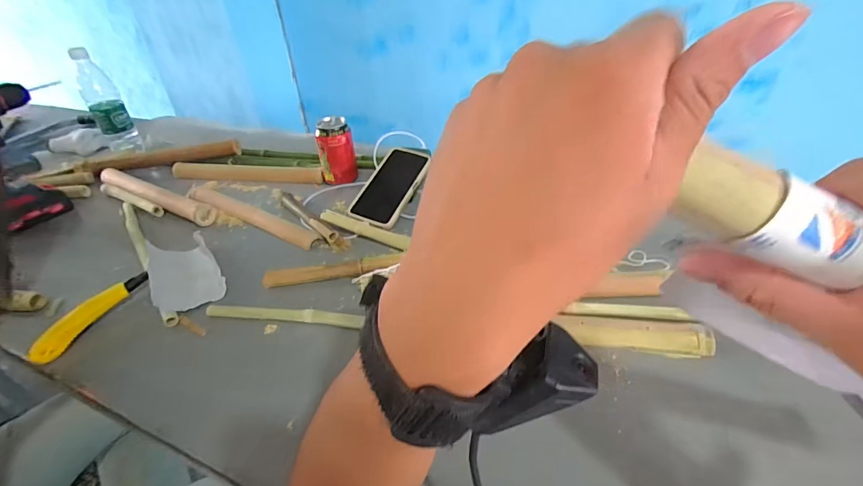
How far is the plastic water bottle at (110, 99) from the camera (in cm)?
82.9
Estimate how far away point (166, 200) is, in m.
0.71
